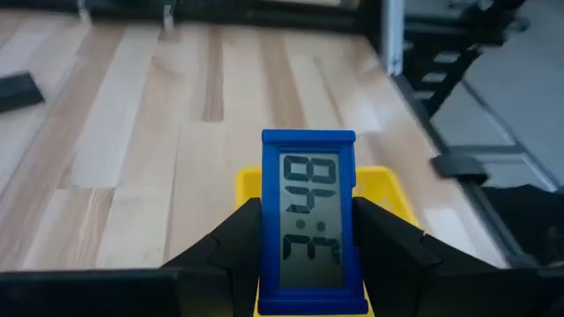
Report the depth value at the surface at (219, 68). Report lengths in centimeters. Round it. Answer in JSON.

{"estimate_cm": 37}

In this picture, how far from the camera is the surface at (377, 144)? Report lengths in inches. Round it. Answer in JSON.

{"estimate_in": 12}

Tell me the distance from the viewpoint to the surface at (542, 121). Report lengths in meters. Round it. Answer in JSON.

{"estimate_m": 1.98}

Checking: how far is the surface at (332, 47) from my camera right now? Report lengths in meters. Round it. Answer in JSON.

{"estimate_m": 0.45}

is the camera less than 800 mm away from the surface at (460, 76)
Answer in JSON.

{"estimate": true}

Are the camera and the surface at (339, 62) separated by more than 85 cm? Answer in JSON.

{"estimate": false}

